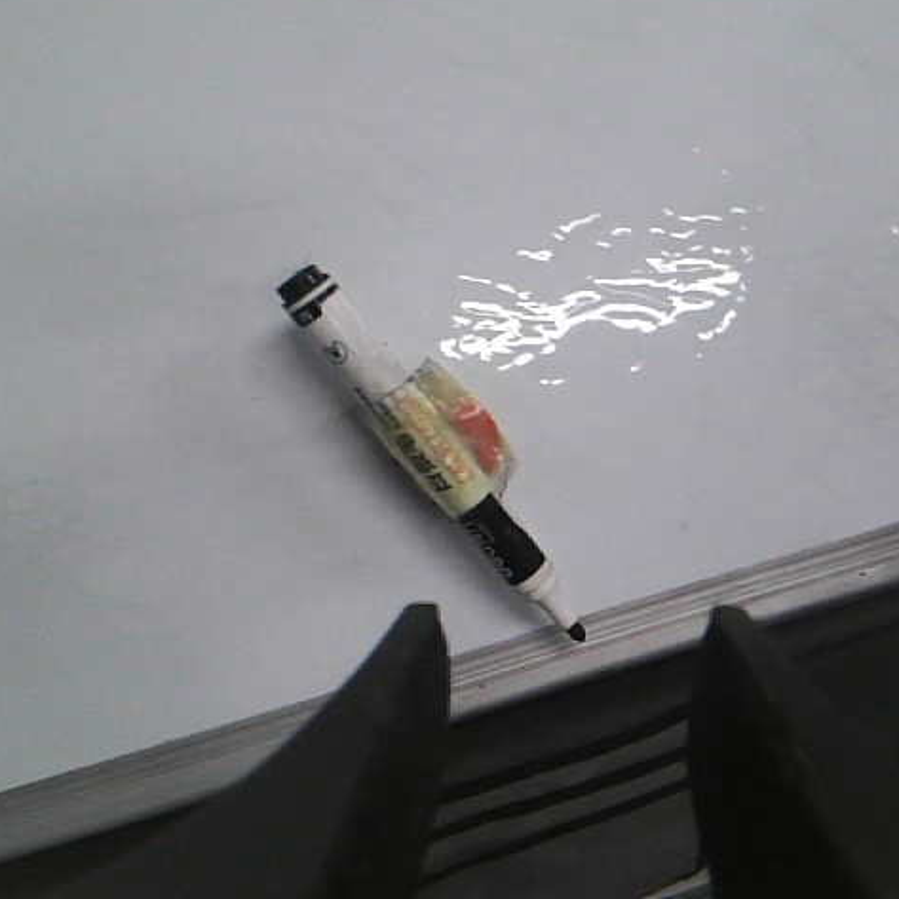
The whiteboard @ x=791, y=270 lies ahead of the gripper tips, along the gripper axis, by 0.198 m.
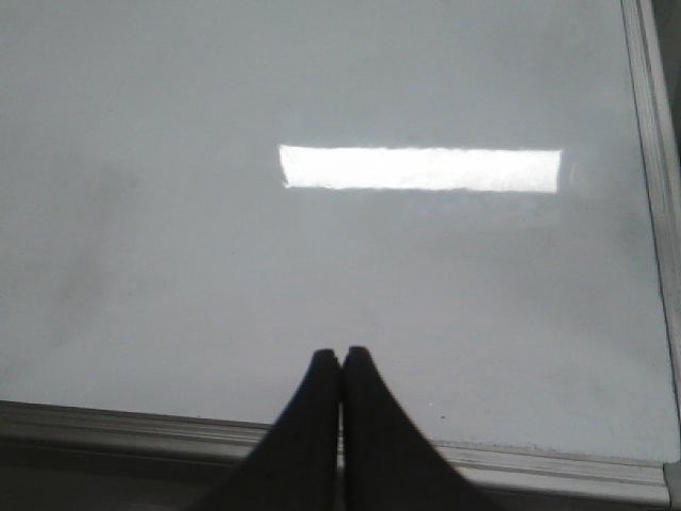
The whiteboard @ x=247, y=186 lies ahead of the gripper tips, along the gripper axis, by 0.213 m.
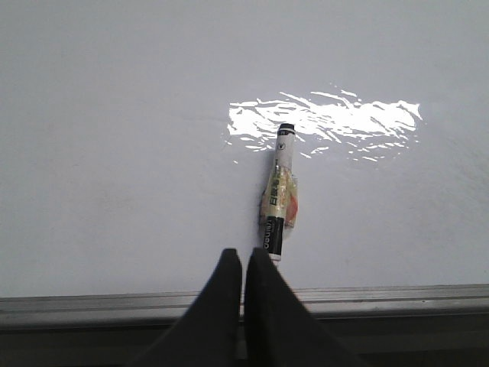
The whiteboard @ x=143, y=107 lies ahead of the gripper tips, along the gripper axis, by 0.234 m.
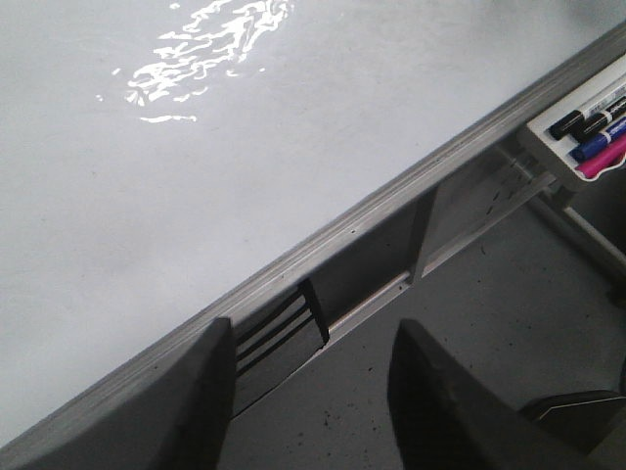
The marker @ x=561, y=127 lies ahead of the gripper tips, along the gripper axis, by 0.368 m.
